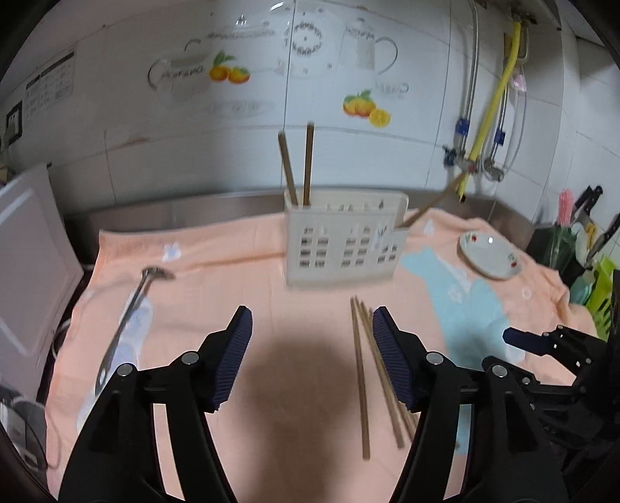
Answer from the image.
farthest of the cream utensil holder located at [343, 240] and the small white saucer located at [489, 253]: The small white saucer.
farthest of the yellow hose located at [489, 112] and the metal ladle located at [124, 321]: The yellow hose.
farthest of the point at [317, 409] and the peach towel located at [264, 293]: The peach towel located at [264, 293].
farthest of the point at [353, 385] and the point at [415, 315]: The point at [415, 315].
farthest of the point at [422, 335] and the point at [262, 415]: The point at [422, 335].
farthest of the point at [424, 383] and the point at [357, 165]: The point at [357, 165].
